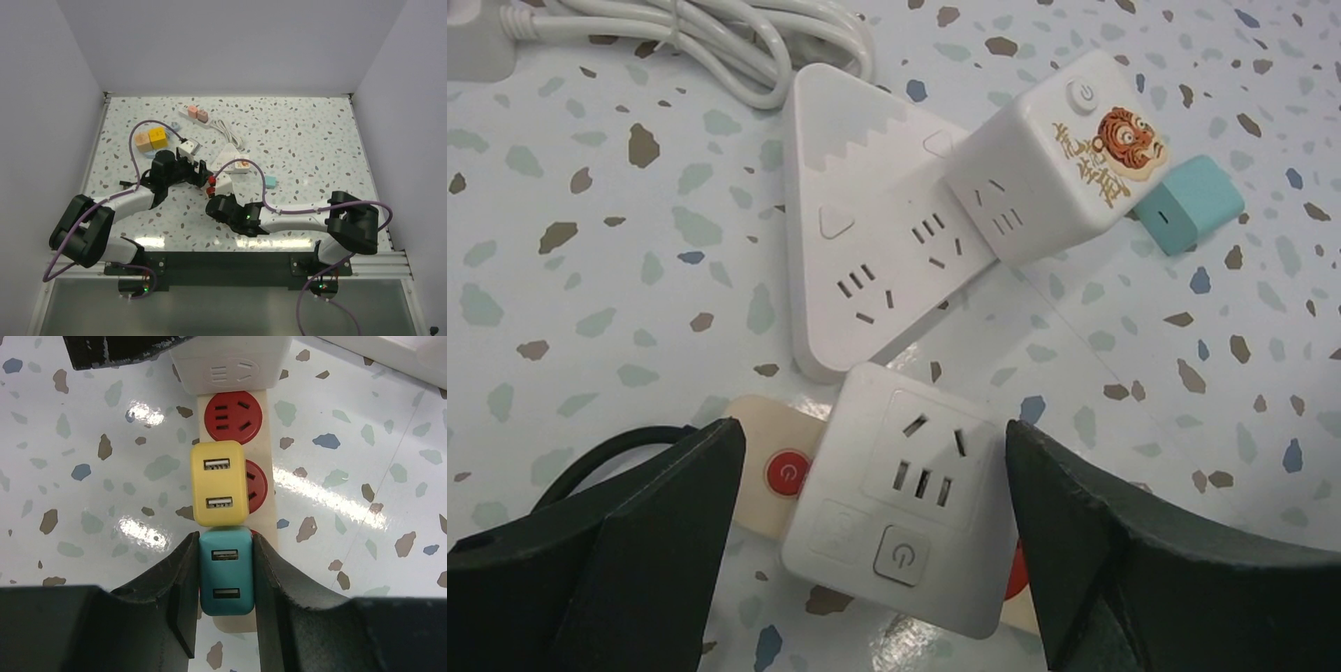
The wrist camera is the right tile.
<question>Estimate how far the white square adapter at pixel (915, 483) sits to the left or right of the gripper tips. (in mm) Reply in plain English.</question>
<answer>The side-to-side move that centers the gripper on the white square adapter at pixel (915, 483) is 11mm to the right.</answer>
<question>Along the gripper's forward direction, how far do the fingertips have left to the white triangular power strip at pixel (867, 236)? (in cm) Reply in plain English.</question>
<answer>In the pointing direction, the distance still to close between the jaws and the white triangular power strip at pixel (867, 236) is 10.2cm.</answer>
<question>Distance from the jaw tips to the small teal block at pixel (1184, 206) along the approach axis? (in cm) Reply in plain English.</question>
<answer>The forward distance from the fingertips along the gripper's axis to the small teal block at pixel (1184, 206) is 16.0cm.</answer>
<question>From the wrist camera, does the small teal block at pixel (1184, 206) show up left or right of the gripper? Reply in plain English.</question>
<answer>Measured against the claw, the small teal block at pixel (1184, 206) lies right.</answer>
